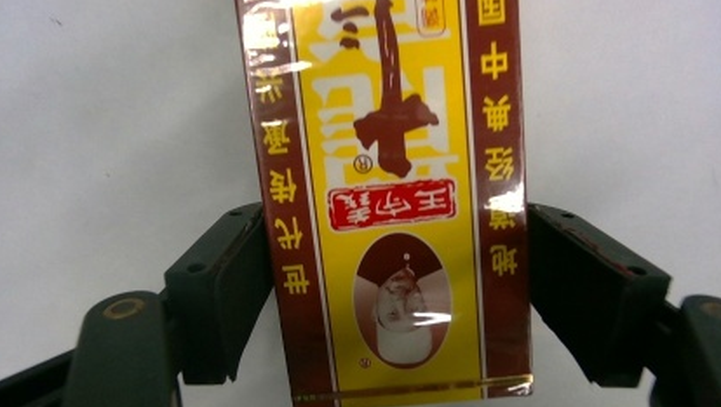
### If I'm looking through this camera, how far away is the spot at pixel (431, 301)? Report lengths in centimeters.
around 7.9 cm

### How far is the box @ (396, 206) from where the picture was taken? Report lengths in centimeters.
around 8.2 cm

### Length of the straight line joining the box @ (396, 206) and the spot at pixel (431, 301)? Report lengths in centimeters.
around 2.1 cm

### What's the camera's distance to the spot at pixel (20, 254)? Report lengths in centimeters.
around 11.2 cm

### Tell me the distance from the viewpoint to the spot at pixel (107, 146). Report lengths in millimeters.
around 107 mm

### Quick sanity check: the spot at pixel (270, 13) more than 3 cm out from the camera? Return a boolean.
true

